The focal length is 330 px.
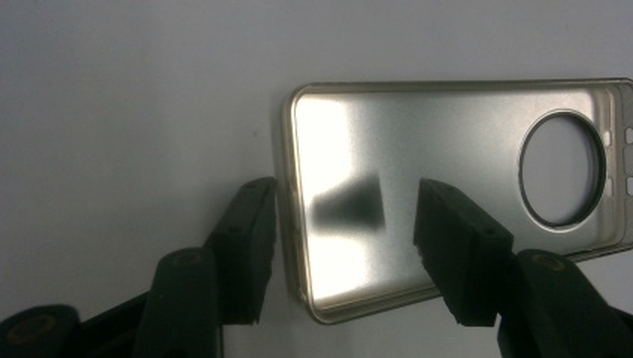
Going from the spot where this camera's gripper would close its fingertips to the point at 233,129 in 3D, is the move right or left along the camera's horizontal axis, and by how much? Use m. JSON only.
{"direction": "left", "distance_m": 0.035}

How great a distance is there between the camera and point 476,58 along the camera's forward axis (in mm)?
134

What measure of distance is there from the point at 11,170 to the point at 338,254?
9.7cm

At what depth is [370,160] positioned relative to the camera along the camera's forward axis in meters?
0.118

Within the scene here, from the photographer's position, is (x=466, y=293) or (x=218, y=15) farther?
(x=218, y=15)

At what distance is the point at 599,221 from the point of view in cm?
16.0

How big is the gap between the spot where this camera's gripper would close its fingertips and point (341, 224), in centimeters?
1.0

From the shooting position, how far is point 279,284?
0.109 meters

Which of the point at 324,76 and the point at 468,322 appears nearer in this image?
the point at 468,322

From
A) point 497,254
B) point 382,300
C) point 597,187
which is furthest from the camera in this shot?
point 597,187

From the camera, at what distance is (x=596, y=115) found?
0.157 metres

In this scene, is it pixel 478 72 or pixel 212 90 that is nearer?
pixel 212 90

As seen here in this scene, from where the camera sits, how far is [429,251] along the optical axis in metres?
0.087

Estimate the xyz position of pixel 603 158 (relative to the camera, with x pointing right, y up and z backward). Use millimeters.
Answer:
(140, 10, -157)

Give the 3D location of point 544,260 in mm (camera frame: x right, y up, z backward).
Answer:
(45, -16, -64)

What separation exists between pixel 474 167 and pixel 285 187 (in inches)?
3.14

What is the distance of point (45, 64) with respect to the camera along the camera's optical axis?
0.284 ft

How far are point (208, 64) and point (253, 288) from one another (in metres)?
0.070

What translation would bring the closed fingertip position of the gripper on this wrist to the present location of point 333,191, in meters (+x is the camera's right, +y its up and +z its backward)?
(-0.003, 0.002, -0.001)

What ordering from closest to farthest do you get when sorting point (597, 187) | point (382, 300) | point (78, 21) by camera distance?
point (78, 21), point (382, 300), point (597, 187)

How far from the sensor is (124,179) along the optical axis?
0.093 metres

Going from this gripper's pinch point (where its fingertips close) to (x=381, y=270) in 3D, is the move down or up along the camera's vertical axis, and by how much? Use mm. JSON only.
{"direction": "down", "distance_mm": 27}

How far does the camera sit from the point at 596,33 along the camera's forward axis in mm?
157

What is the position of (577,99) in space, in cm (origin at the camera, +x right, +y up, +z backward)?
(12.3, 3.8, -15.2)

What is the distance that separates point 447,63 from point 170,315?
0.128 metres

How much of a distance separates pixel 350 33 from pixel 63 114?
0.301 ft

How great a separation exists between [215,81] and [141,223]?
1.90 inches
